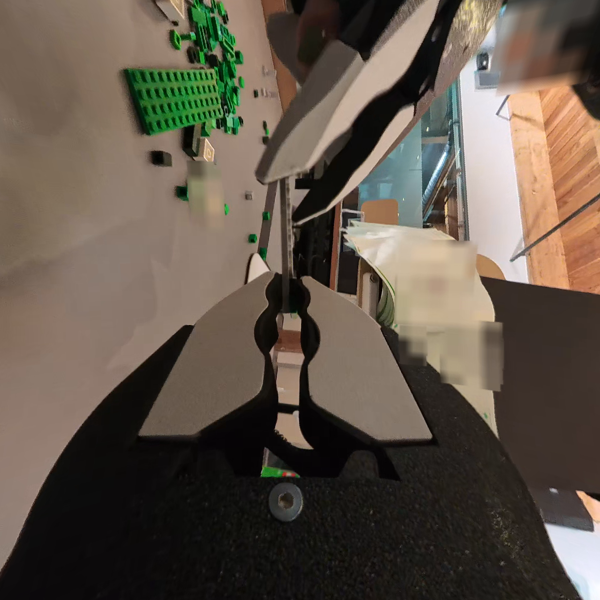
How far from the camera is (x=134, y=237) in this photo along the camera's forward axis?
6.75 inches

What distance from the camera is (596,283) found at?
10.681 feet

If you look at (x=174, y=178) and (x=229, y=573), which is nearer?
(x=229, y=573)

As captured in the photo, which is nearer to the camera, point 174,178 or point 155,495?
point 155,495

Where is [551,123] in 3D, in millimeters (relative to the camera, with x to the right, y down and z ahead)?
(3389, -2386, 4124)

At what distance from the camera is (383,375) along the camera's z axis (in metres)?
0.079

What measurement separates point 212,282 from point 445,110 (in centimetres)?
597.2

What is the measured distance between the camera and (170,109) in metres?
0.186

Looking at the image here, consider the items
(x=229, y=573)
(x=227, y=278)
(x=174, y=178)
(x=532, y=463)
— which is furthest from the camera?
(x=532, y=463)

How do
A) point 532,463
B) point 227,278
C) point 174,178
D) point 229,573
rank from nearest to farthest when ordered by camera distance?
point 229,573, point 174,178, point 227,278, point 532,463

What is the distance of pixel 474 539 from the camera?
0.153 feet

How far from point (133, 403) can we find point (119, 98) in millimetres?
168

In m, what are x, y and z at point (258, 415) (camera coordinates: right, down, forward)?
(-0.010, 0.027, 0.069)

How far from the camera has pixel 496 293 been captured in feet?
1.500

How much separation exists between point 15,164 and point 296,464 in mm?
252

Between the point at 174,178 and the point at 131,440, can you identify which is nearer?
the point at 131,440

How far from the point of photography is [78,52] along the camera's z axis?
128 millimetres

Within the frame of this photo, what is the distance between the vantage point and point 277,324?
126.9 cm

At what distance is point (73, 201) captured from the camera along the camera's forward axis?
0.131 meters

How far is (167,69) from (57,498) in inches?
8.96

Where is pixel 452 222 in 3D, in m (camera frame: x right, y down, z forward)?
(2.279, -1.169, 4.538)

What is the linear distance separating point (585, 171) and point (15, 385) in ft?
16.442

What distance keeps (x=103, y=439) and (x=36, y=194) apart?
11.2 cm
